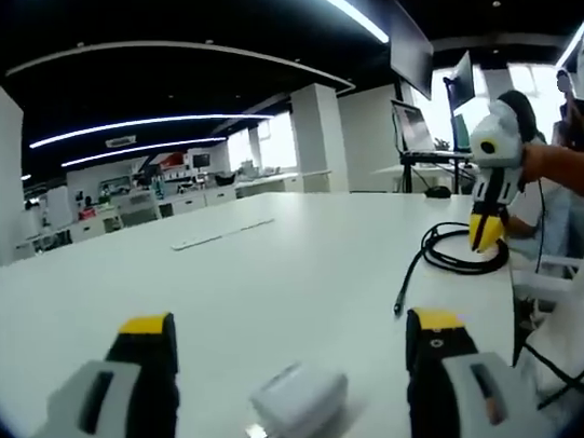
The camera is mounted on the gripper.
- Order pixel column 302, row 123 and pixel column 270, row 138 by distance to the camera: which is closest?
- Pixel column 302, row 123
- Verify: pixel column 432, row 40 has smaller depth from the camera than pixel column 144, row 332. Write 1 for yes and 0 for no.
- 0
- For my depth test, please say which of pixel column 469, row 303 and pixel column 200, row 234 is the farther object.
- Pixel column 200, row 234
